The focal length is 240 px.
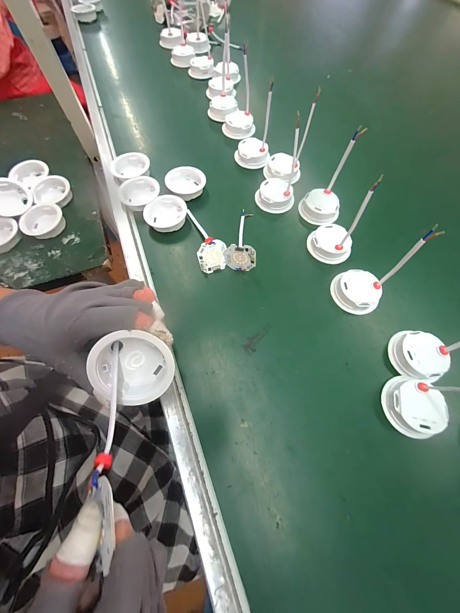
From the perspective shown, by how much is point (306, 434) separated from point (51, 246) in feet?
1.685

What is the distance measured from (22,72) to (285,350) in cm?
116.6

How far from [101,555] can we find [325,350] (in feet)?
0.981

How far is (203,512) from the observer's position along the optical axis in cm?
25.3

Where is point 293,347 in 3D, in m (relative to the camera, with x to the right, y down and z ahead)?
(0.091, 0.058, 0.337)

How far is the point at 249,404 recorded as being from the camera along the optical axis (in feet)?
0.998

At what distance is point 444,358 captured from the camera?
1.015 ft

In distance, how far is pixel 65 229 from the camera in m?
0.442

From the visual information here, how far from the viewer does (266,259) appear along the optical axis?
39.7 centimetres

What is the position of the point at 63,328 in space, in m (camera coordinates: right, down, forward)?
(-0.137, 0.018, 0.195)

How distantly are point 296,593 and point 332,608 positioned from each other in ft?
0.169

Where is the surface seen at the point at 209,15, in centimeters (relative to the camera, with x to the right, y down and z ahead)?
(-6.7, -95.4, 77.7)

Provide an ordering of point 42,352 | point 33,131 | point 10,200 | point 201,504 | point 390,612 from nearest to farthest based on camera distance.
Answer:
point 42,352 < point 201,504 < point 390,612 < point 10,200 < point 33,131

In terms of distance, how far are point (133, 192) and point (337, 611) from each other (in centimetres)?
72.3

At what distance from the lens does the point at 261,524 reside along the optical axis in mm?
254

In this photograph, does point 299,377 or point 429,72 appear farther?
point 429,72

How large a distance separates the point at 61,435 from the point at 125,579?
0.235 m

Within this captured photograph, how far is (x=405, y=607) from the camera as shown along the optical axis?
1.013 ft

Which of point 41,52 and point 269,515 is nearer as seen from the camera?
point 269,515

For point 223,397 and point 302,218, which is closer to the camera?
point 223,397

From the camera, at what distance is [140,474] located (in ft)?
1.112

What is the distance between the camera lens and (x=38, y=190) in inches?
18.39

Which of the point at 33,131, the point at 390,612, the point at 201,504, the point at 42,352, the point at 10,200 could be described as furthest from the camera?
the point at 33,131
